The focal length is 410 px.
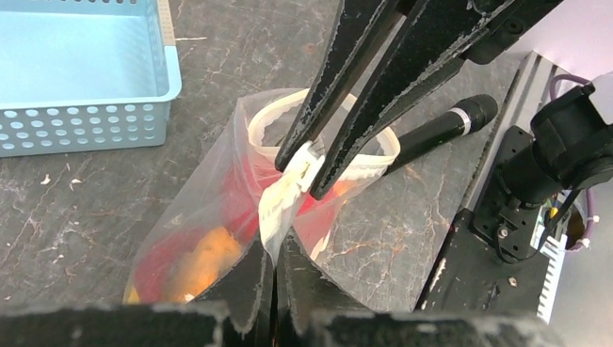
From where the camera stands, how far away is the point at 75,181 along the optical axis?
362mm

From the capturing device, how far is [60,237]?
33.4 centimetres

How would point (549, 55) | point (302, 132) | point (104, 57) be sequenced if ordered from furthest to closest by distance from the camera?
point (549, 55)
point (104, 57)
point (302, 132)

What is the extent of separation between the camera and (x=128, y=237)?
0.352 m

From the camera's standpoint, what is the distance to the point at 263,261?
10.5 cm

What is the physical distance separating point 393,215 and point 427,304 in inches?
3.82

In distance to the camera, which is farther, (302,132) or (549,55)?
(549,55)

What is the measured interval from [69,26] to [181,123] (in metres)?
0.177

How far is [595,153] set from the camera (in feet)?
1.300

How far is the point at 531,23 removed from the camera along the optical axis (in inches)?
5.24

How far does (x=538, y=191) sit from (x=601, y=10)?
33.8 centimetres

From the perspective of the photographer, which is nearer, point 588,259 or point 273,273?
point 273,273

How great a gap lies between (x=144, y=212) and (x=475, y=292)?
34.2 cm

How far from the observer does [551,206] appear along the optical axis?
1.729 ft

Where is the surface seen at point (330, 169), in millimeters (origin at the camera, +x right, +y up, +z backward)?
(7, 1, -134)

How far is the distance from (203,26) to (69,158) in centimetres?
24.0

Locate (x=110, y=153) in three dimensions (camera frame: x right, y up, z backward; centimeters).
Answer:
(-19.2, 1.9, -38.7)

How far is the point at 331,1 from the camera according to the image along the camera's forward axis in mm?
616

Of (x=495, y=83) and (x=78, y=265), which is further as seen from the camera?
(x=495, y=83)

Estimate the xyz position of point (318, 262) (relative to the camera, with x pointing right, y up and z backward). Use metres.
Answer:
(0.011, -0.087, -0.395)

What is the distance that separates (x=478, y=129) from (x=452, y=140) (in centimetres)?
3.4

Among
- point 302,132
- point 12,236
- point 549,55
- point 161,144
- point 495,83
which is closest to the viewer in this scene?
point 302,132

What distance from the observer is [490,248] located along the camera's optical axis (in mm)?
464
